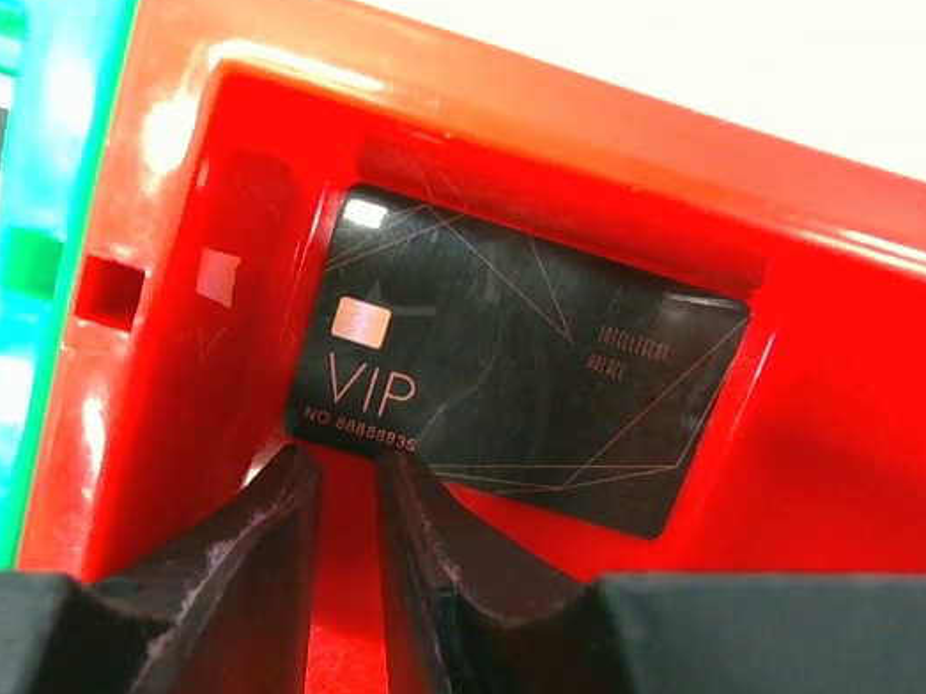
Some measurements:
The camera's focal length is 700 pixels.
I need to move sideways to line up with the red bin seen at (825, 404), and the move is 92 mm right.
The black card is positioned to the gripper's right.
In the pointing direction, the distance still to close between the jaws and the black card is 10 mm.
